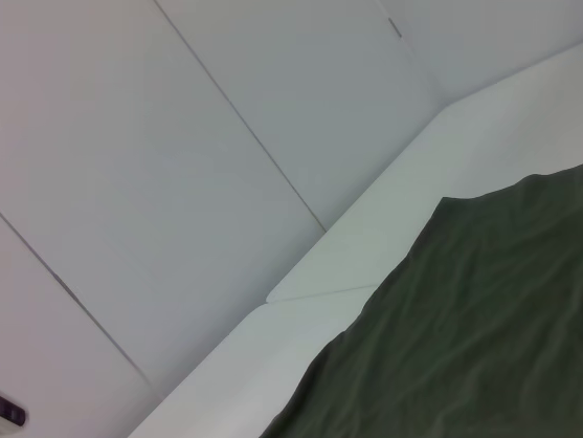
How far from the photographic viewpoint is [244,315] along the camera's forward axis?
1.03 metres

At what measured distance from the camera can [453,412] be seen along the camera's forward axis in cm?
44.2

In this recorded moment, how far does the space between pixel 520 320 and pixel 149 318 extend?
608 millimetres

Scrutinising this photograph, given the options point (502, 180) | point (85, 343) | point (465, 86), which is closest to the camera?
point (502, 180)

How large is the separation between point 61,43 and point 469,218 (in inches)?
24.90

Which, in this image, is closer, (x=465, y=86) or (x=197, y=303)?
(x=197, y=303)

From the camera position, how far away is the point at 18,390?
2.766 ft

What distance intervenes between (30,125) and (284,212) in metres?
0.42

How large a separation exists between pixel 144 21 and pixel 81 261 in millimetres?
389

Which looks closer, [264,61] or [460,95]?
[264,61]

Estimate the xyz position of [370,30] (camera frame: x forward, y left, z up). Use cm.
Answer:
(123.8, -15.3, 36.6)

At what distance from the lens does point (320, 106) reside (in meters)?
1.17

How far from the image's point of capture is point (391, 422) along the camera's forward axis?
47.9 centimetres

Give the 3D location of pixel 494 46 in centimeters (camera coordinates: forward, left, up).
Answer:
(114.9, -36.7, 31.1)

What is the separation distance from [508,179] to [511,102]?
316mm

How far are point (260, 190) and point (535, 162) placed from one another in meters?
0.48

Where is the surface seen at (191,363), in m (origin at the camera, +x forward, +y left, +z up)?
(0.973, 0.153, -0.220)

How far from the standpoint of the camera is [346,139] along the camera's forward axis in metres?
1.19

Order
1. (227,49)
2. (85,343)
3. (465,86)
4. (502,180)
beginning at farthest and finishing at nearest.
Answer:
(465,86) > (227,49) > (85,343) > (502,180)

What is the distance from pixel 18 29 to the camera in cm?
90.6

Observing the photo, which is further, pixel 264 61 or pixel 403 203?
pixel 264 61

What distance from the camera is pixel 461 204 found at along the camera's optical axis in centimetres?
75.6

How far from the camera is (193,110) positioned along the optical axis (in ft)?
3.40
